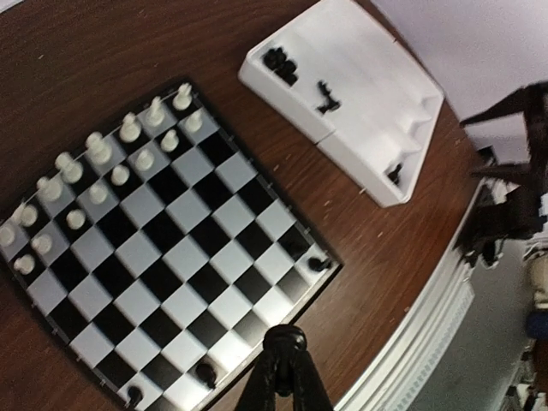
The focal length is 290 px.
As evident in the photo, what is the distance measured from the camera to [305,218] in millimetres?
314

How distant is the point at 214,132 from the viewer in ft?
0.944

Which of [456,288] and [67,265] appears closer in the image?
[67,265]

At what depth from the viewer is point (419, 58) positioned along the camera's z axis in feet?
1.767

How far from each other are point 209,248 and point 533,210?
489mm

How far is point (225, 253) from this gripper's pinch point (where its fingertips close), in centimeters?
18.8

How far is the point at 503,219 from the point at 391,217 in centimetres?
24.3

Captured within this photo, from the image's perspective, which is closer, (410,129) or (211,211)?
(211,211)

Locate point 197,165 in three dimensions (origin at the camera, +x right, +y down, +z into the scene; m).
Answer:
(-0.083, -0.048, 0.274)

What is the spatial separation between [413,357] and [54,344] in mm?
459

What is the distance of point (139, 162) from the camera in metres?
0.245

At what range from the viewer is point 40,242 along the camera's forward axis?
19.9cm

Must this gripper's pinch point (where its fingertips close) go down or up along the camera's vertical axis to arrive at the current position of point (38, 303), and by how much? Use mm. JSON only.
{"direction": "down", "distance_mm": 29}

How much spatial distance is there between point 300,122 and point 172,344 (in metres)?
0.282

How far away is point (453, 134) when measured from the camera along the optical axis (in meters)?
0.505

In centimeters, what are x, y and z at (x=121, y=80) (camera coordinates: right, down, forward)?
(-18.1, -15.2, 26.8)

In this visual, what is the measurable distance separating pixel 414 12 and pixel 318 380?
690mm

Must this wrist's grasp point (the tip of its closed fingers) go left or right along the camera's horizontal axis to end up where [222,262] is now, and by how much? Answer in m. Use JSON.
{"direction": "left", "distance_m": 0.058}

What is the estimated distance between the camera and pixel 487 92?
18.94 inches

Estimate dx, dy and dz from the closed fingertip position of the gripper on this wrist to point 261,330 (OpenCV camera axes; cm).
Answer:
(-2.1, 6.4, 18.0)

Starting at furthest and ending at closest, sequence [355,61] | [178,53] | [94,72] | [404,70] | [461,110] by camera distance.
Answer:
[461,110]
[404,70]
[355,61]
[178,53]
[94,72]

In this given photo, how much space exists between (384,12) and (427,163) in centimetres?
36.2

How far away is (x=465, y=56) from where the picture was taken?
46.4 centimetres

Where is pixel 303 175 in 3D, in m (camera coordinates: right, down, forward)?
(0.026, -0.046, 0.340)

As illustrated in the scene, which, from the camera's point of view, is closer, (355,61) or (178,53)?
(178,53)

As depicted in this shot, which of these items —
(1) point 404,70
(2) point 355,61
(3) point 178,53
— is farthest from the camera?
(1) point 404,70

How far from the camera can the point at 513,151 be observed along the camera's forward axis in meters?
0.525
